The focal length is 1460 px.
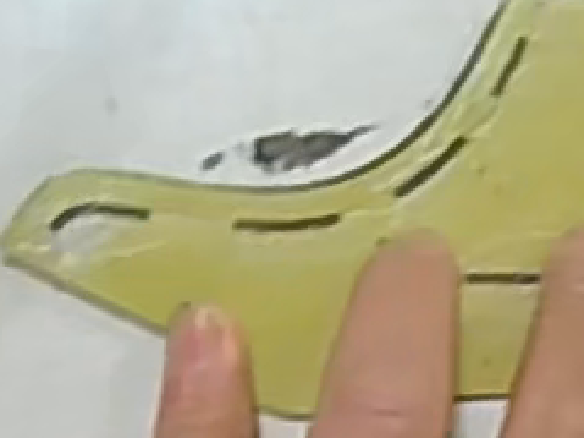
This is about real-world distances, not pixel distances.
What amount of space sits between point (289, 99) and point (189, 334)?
0.043 m

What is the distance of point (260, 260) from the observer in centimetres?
24.3

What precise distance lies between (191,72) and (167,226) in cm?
2.7

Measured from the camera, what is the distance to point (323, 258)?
0.800ft

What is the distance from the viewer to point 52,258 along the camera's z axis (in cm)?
24.6

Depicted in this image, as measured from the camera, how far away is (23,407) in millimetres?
248

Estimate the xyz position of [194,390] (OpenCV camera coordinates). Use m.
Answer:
(-0.015, 0.027, 0.237)

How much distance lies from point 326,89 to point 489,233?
37 millimetres

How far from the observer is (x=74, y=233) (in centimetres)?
24.5

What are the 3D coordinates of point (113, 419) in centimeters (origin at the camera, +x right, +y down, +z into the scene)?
(-2.9, 3.3, 24.9)

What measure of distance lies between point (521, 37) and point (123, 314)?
0.081 m

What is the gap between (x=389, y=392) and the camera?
199mm

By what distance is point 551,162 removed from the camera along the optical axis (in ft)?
0.806

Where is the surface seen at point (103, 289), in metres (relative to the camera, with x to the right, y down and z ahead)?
(-0.030, 0.011, 0.246)

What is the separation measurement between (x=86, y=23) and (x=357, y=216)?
5.5 centimetres

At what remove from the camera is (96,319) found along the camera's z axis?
0.811 ft

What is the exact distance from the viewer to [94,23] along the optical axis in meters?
0.250

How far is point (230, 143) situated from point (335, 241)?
0.080 feet
